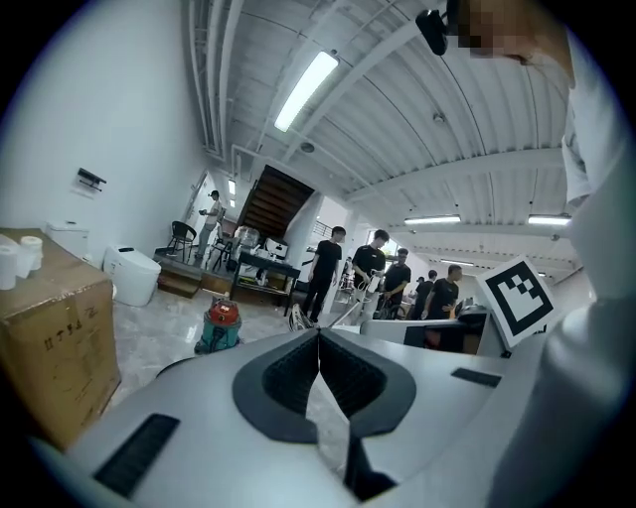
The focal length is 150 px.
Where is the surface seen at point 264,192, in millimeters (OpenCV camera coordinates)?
(-1335, -1598, 3532)

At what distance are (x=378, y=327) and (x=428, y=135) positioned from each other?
2.353 meters

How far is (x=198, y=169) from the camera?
8.035 ft

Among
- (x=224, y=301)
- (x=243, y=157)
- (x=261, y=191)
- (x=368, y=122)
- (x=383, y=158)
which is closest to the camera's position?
(x=224, y=301)

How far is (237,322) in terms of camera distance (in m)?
1.099

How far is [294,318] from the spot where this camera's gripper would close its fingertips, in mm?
2048

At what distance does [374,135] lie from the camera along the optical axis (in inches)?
65.35

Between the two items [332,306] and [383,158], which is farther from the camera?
[332,306]

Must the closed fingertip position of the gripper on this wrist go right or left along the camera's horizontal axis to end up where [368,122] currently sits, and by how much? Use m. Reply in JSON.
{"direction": "right", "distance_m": 0.635}

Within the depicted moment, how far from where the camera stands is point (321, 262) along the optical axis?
2.535 meters

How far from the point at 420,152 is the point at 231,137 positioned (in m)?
3.317

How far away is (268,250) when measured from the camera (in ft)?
11.850

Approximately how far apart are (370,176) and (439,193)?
4.406ft

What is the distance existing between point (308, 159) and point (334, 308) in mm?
3496

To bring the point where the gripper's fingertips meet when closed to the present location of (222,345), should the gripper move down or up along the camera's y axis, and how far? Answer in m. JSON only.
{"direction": "down", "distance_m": 0.684}

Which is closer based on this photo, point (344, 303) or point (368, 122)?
point (368, 122)

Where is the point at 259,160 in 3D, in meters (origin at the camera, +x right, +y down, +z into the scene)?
(-1.166, -1.941, 2.633)

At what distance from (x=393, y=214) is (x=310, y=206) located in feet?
7.058

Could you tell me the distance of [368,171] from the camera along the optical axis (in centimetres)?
243.5

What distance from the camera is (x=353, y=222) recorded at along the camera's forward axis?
3594 millimetres

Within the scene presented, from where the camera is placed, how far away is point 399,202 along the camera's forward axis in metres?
2.998

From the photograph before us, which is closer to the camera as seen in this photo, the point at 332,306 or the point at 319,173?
the point at 319,173

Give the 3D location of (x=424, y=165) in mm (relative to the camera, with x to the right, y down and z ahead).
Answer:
(1613, -1370, 1778)

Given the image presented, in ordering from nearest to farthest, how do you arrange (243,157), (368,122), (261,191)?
(368,122) < (243,157) < (261,191)

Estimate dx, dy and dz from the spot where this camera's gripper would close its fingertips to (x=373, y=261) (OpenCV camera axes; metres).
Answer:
(0.799, 0.028, 2.000)

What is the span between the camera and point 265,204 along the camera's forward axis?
3.788 m

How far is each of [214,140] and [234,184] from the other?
2.043m
